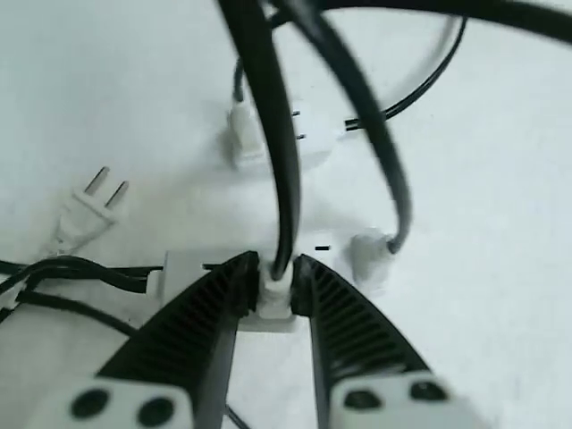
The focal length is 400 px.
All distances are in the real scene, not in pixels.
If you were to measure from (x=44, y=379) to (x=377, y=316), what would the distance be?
164mm

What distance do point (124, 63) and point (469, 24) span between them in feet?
0.618

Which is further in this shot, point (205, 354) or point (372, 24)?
point (372, 24)

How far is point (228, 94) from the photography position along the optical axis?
214 millimetres

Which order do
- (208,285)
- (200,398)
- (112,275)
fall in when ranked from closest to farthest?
(200,398), (208,285), (112,275)

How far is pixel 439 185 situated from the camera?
0.204 meters

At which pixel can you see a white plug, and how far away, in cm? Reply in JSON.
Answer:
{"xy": [275, 303], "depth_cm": 12.6}

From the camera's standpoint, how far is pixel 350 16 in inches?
8.79

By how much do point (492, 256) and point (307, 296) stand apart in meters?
0.123

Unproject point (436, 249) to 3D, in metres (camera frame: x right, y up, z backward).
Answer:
(0.076, -0.020, -0.198)

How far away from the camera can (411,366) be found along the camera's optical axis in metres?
0.085

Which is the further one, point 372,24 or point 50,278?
point 372,24

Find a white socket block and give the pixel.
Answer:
[192, 269]

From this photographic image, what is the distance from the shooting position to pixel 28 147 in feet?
0.685

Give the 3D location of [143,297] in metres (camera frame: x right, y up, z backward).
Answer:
(-0.065, -0.042, -0.193)

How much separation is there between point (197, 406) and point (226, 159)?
5.74 inches

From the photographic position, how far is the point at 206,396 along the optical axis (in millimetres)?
81

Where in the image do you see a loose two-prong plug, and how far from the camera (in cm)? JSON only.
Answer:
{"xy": [85, 210], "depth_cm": 19.2}

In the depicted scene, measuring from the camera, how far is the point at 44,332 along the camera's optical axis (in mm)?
190

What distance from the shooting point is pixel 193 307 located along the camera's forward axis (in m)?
0.107
